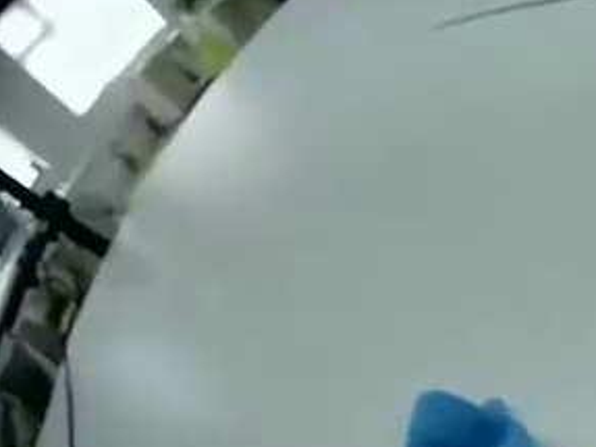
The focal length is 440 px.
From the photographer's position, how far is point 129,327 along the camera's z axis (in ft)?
1.246

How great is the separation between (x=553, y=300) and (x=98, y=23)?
5.485m

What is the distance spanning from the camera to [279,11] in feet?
2.767

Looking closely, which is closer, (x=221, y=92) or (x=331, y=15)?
(x=331, y=15)

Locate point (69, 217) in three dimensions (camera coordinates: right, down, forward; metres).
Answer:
(-0.448, -0.036, 0.775)

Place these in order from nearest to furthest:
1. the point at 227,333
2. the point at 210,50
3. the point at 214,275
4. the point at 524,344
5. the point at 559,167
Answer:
1. the point at 524,344
2. the point at 559,167
3. the point at 227,333
4. the point at 214,275
5. the point at 210,50

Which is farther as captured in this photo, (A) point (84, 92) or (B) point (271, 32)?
(A) point (84, 92)

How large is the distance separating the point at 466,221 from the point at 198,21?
12.673ft

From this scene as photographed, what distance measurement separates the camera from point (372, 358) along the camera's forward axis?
176 mm

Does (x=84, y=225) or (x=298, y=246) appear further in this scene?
(x=84, y=225)

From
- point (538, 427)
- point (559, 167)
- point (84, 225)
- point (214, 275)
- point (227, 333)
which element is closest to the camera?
point (538, 427)

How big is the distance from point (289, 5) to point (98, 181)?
4102mm

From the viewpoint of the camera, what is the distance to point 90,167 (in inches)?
169.84

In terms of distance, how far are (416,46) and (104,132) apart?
4.769 meters

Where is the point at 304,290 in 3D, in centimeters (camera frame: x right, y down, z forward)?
(0.3, 3.5, 23.4)

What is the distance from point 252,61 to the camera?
26.14 inches

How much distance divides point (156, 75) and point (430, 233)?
4708 mm

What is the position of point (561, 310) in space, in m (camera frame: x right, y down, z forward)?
(0.092, 0.028, 0.132)

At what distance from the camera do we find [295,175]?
31.7 cm

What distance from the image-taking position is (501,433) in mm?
98

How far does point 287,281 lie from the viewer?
249mm

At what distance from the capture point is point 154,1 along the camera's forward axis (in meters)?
4.752

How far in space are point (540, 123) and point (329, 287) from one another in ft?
0.450
